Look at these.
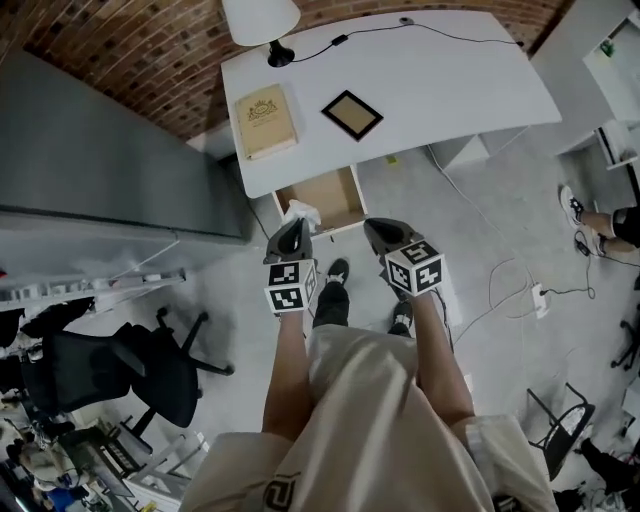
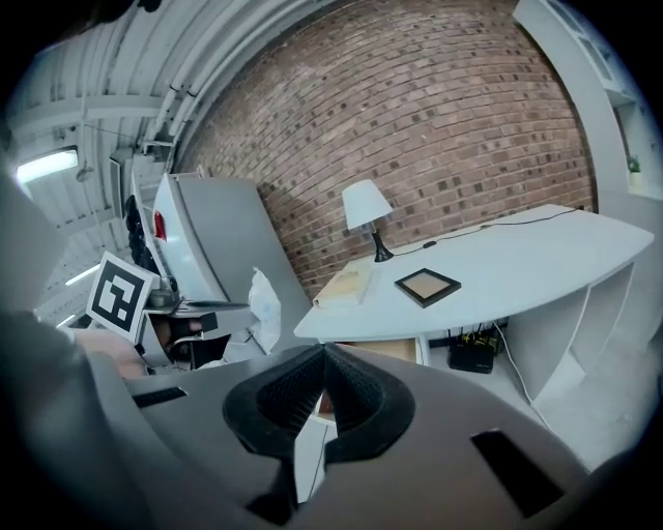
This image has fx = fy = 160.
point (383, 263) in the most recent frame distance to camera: 67.1 cm.
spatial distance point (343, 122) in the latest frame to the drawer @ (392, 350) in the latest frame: 106.6 cm.
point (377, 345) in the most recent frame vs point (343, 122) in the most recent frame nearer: Point (377, 345) in the most recent frame.
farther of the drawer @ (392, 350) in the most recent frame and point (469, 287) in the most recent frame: The drawer @ (392, 350) in the most recent frame.
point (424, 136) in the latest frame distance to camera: 54.3 cm.
